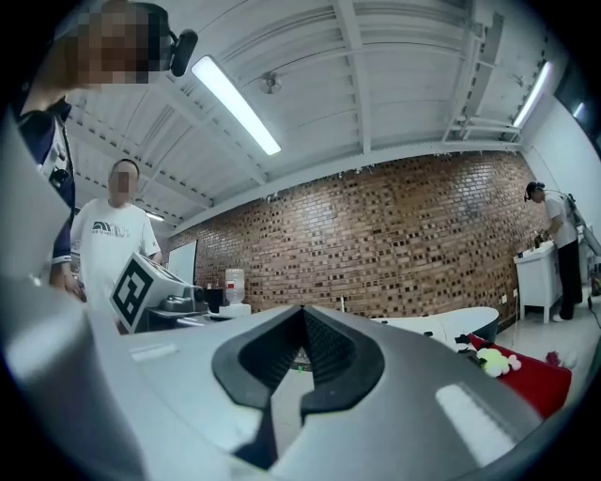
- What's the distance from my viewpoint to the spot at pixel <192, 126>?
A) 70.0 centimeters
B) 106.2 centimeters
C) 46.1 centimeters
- B)
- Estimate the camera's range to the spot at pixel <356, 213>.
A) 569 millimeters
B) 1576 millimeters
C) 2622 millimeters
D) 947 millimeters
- B)
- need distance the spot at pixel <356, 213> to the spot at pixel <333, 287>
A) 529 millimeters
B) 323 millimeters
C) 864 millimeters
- C)
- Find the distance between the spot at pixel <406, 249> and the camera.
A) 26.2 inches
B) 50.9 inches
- B)
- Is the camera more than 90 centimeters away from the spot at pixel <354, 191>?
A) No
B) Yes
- B)
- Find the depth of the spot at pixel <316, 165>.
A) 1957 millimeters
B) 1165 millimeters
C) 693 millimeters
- A)
